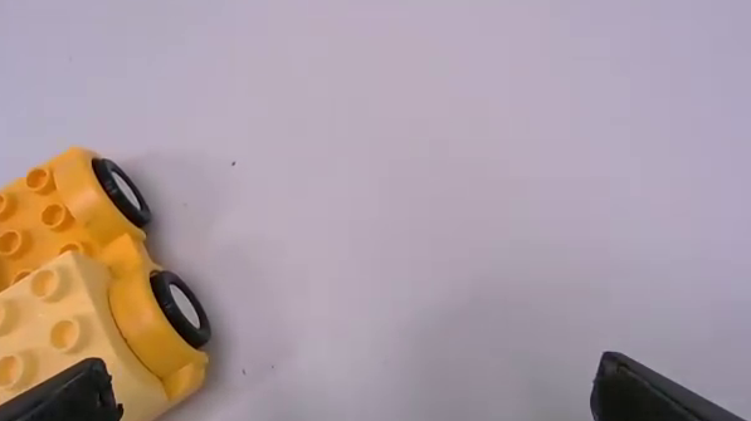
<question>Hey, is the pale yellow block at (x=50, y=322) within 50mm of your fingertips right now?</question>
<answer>nope</answer>
